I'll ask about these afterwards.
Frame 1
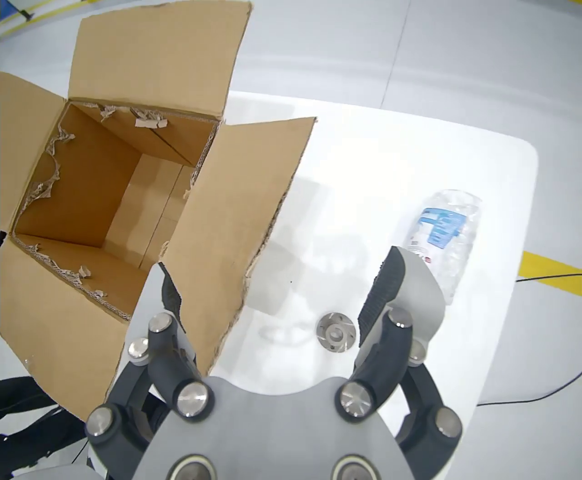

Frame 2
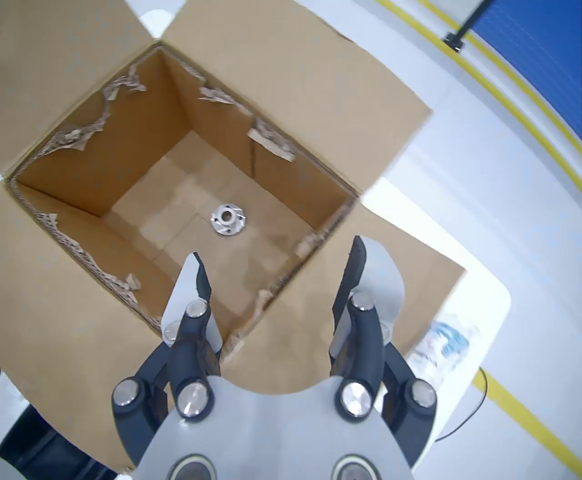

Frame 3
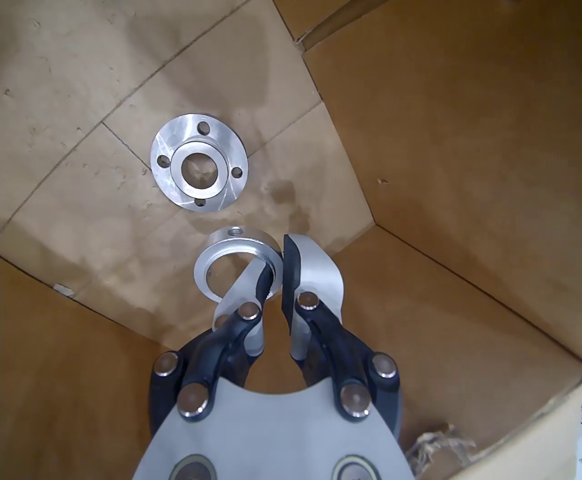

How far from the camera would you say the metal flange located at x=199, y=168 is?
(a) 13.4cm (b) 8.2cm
a
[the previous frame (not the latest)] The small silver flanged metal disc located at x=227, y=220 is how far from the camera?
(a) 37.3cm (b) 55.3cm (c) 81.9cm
a
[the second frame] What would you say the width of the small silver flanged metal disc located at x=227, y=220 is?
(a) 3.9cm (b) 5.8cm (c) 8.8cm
b
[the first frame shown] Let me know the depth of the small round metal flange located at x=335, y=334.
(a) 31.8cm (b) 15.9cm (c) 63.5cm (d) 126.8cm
a
